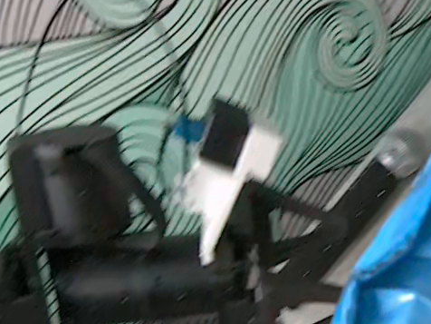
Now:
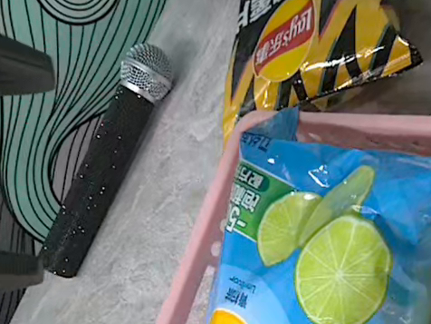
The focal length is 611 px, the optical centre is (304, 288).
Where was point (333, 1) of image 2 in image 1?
out of view
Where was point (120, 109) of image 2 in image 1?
[369, 176]
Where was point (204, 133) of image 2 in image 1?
out of view
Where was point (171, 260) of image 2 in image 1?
out of view
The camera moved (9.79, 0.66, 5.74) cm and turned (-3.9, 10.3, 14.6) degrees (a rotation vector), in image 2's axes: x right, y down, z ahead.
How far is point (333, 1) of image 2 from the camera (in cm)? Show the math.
Same point in image 1: out of view, so can't triangulate
Estimated depth ≈ 38.7 cm
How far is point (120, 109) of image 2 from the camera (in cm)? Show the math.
Same point in image 1: (369, 176)
Lens distortion: small, but non-square pixels can throw off triangulation
Estimated depth ≈ 58.8 cm
